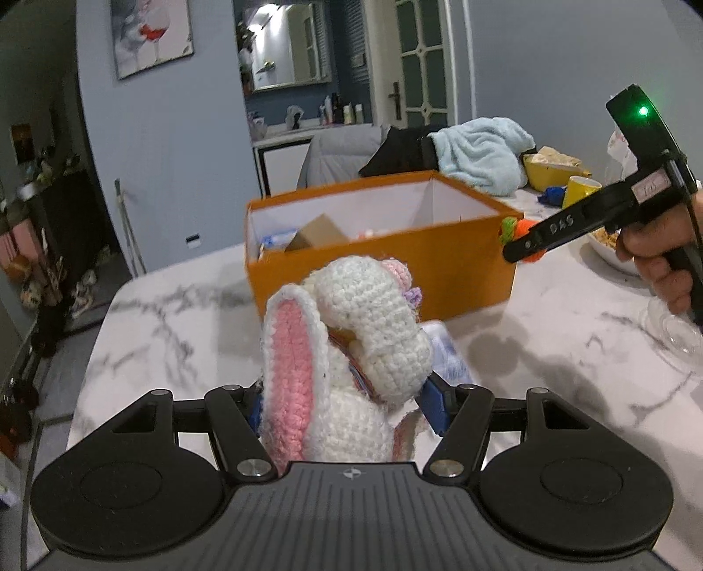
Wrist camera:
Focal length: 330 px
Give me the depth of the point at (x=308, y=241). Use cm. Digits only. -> 38.1
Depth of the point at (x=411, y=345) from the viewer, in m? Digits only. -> 0.118
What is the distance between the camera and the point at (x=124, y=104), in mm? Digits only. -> 1205
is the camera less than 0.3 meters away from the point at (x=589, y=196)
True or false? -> true
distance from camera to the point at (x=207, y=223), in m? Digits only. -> 1.755
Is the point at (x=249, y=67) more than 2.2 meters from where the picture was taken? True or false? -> false
